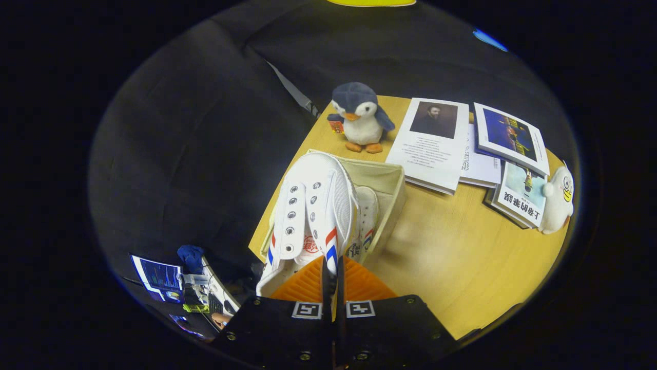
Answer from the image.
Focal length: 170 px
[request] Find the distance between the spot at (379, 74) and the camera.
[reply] 444 mm
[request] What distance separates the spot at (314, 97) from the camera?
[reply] 802 mm
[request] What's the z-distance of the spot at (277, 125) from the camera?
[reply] 819 mm
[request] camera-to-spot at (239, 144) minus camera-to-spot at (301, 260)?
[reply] 584 mm
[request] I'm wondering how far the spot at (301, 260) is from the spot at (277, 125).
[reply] 883 mm
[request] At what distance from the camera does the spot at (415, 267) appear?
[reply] 310 mm
